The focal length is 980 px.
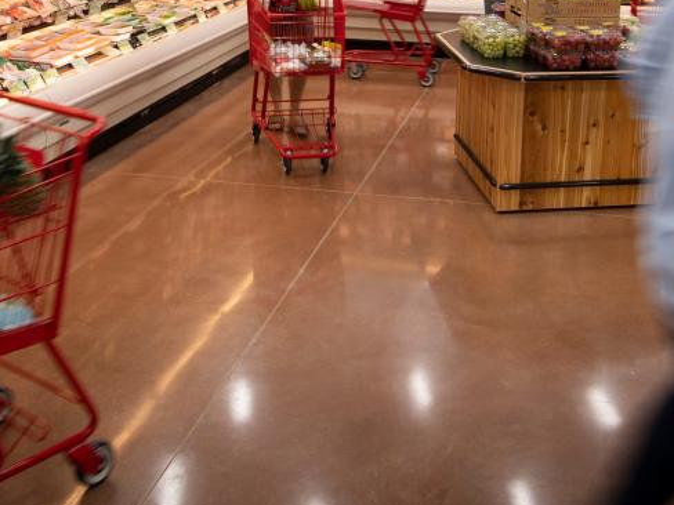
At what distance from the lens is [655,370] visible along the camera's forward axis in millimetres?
3804

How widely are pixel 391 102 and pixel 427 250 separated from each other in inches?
128

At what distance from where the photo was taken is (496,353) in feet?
12.9

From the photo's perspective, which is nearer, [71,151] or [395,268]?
[71,151]

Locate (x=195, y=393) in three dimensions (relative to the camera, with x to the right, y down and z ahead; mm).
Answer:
(-518, 512, 3630)

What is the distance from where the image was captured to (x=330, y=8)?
6.12 m

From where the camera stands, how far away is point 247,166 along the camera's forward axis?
20.5 feet

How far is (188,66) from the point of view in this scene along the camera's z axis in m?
7.59

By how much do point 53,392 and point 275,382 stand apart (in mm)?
798

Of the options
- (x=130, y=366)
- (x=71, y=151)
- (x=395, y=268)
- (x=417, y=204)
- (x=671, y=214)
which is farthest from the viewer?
(x=417, y=204)

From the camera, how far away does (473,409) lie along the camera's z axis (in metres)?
3.54

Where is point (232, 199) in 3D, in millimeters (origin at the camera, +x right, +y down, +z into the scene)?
(-601, -314, 5634)

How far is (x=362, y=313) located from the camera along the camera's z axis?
167 inches

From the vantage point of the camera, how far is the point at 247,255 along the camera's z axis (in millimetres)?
4852

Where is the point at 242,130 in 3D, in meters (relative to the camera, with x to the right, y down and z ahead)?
(-0.69, -0.90, 7.08)

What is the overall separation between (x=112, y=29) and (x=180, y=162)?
1231mm

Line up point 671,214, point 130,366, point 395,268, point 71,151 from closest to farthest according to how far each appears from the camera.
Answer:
point 671,214 < point 71,151 < point 130,366 < point 395,268

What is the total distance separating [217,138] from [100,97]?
103 centimetres

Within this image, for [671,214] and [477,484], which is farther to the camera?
[477,484]

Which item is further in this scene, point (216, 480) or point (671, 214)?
point (216, 480)

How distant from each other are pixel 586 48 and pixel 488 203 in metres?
1.03

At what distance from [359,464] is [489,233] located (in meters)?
2.22

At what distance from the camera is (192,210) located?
545cm
